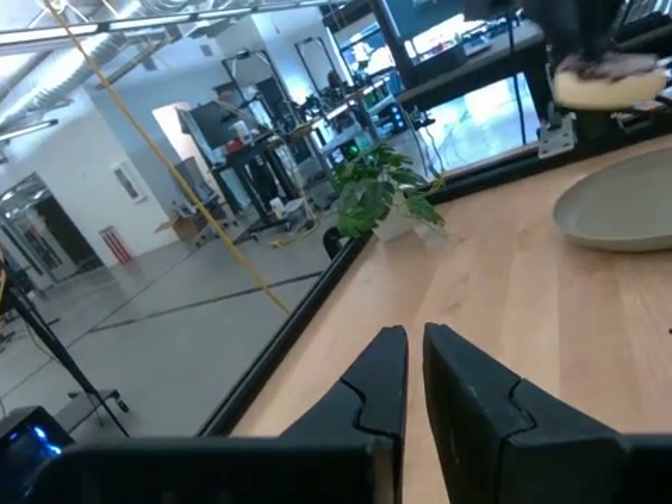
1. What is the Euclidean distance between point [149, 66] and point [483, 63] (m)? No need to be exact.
Close to 4.40 metres.
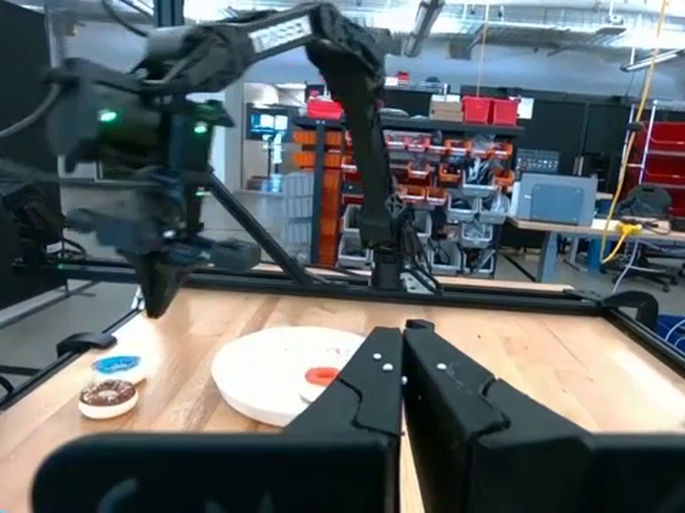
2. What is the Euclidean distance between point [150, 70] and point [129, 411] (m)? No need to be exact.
Close to 0.31 metres.
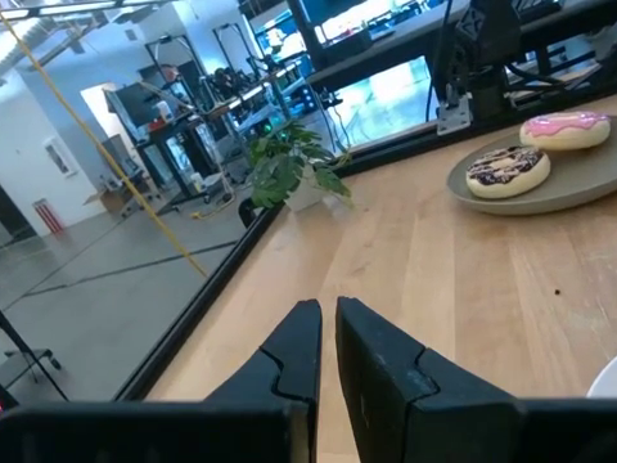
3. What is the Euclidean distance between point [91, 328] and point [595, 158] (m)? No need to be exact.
Close to 2.82 metres.
